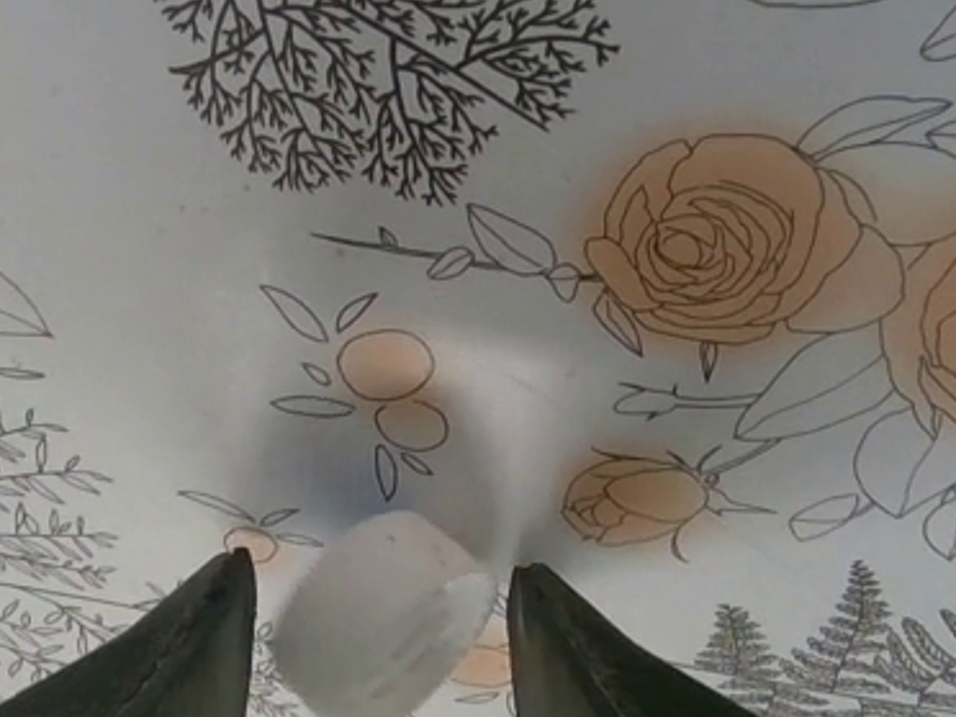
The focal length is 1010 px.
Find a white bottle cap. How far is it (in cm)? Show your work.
Position in the image: (394, 605)
Edge pixels: (303, 697), (456, 544)
Apparent size = sqrt((456 - 303)^2 + (697 - 544)^2) = 216 px
Physical size: about 3.2 cm
Distance from the camera = focal length * physical size / apparent size = 1010 * 3.2 / 216 = 15.0 cm
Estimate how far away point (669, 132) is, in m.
0.105
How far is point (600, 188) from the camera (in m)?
0.110
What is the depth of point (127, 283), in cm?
12.8
